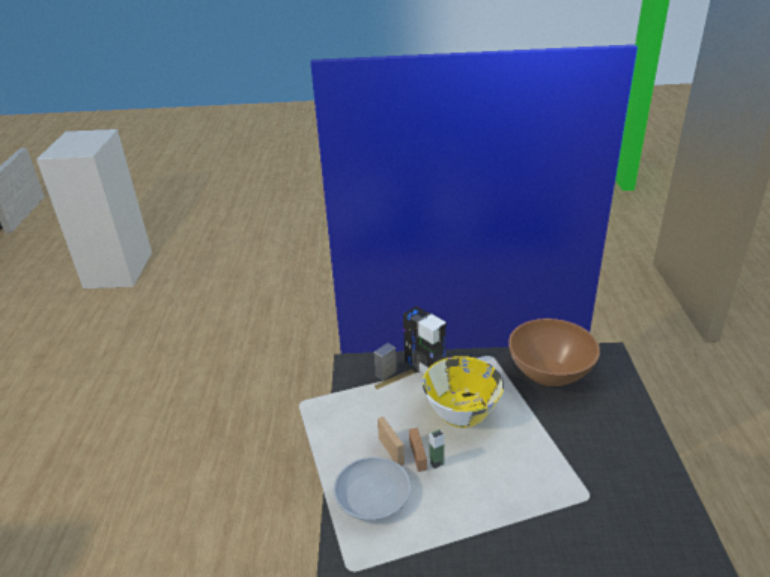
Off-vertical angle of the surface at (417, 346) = 0°
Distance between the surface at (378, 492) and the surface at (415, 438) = 11 centimetres
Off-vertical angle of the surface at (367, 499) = 90°
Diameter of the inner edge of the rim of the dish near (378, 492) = 11 centimetres
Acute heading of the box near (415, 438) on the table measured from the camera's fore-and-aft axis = 8°
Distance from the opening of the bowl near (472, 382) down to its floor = 6 centimetres
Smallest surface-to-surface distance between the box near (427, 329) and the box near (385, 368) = 3 centimetres
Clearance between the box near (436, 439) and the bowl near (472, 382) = 5 centimetres
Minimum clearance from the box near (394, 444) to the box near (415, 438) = 2 centimetres
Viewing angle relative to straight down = 56°
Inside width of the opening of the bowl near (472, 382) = 14 centimetres
